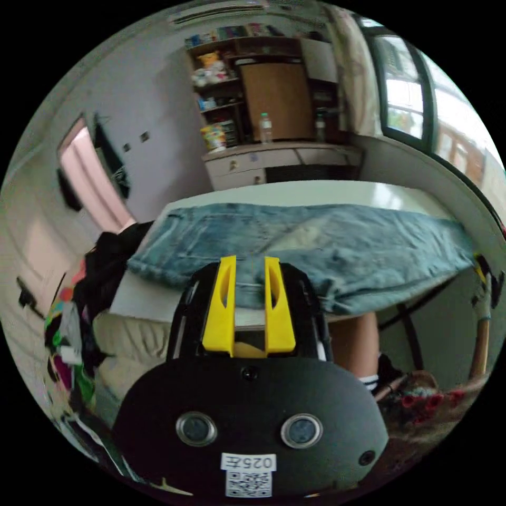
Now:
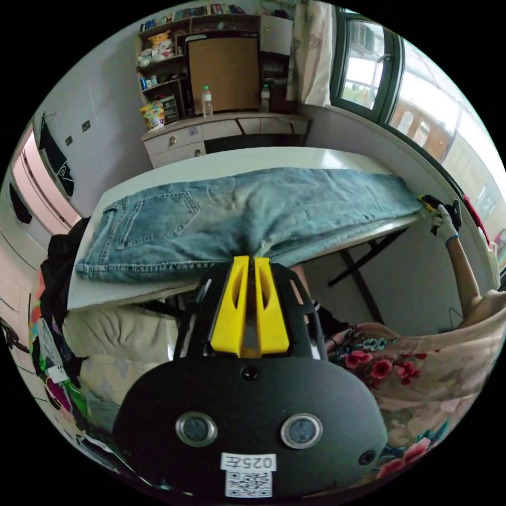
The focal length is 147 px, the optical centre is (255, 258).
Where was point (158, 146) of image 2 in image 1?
[219, 169]
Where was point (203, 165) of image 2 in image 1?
[276, 192]
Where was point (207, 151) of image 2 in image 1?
[268, 179]
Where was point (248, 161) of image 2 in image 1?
[321, 193]
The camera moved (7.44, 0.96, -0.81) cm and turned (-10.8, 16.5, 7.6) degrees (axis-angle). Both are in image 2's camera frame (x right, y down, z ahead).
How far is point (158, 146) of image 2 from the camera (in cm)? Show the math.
Match in image 1: (219, 169)
Lens distortion: too large to triangulate
Depth ≈ 74.0 cm
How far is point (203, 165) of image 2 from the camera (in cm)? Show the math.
Match in image 1: (276, 192)
Lens distortion: too large to triangulate
Depth ≈ 37.3 cm
